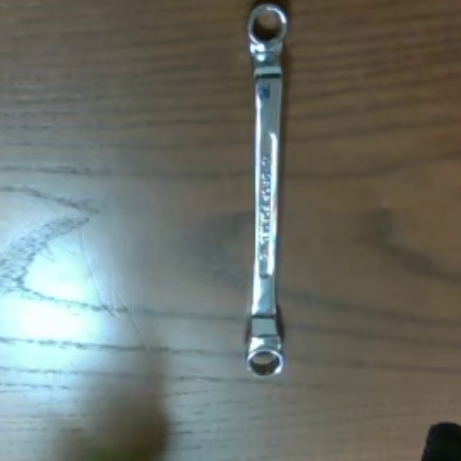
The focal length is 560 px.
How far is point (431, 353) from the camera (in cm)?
27.3
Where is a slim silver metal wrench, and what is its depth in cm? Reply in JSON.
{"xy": [266, 184], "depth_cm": 23.8}
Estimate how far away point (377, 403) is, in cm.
28.7
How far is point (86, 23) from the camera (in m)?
0.221
